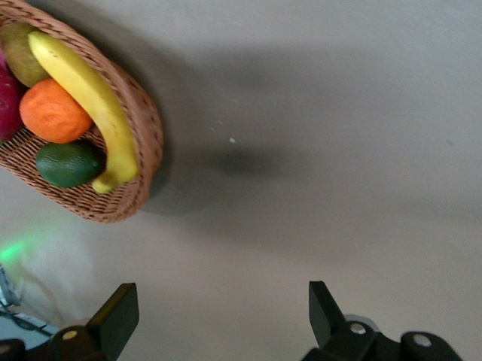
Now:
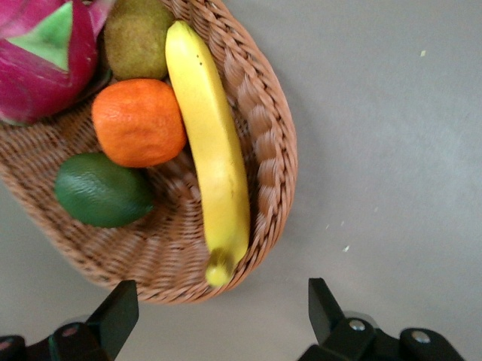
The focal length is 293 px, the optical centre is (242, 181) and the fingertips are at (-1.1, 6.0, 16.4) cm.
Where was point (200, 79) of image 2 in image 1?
[62, 66]
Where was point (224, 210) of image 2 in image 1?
[113, 146]
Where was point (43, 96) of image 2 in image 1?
out of view
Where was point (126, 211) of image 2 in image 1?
[83, 171]
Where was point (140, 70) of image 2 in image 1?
[34, 77]
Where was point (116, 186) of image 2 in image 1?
[65, 157]
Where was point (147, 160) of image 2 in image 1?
[69, 134]
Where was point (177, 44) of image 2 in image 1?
[37, 50]
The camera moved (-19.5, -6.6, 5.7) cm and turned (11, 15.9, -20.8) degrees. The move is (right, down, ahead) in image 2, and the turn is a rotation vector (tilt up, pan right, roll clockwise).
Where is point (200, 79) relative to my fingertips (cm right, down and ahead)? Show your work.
In image 1: (62, 66)
Lens distortion: small
With the camera's turn undone = (62, 66) rotated by (-11, -15.9, 20.8) degrees = (4, 32)
Shift in x = 4 - 200 = -196 px
Pixels from centre = 4 - 242 = -238 px
Depth = (focal length * move right - pixels from centre * move ahead) / shift = (293 * (-19.5) - (-238) * 5.7) / (-196) = (-5713.5 - (-1356.6)) / (-196) = -4356.9 / (-196) = 22.2 cm
Right of the camera = (x - centre x) * depth / focal length = (200 - 242) * 22.2 / 293 = -3.2 cm
Down from the camera = (y - centre y) * depth / focal length = (79 - 181) * 22.2 / 293 = -7.7 cm
Offset = (right, down, depth) - fingertips = (-3.2, -7.7, 22.2) - (-1.1, 6.0, 16.4) = (-2.1, -13.7, 5.8) cm
Between the fingers? no
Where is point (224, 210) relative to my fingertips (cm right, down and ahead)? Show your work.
In image 1: (113, 146)
Lens distortion: small
With the camera's turn undone = (113, 146) rotated by (-11, -15.9, 20.8) degrees = (21, 134)
Shift in x = 21 - 224 = -203 px
Pixels from centre = 21 - 242 = -221 px
Depth = (focal length * move right - pixels from centre * move ahead) / shift = (293 * (-19.5) - (-221) * 5.7) / (-203) = (-5713.5 - (-1259.7)) / (-203) = -4453.8 / (-203) = 21.9 cm
Right of the camera = (x - centre x) * depth / focal length = (224 - 242) * 21.9 / 293 = -1.3 cm
Down from the camera = (y - centre y) * depth / focal length = (210 - 181) * 21.9 / 293 = 2.2 cm
Offset = (right, down, depth) - fingertips = (-1.3, 2.2, 21.9) - (-1.1, 6.0, 16.4) = (-0.2, -3.8, 5.5) cm
Between the fingers? no
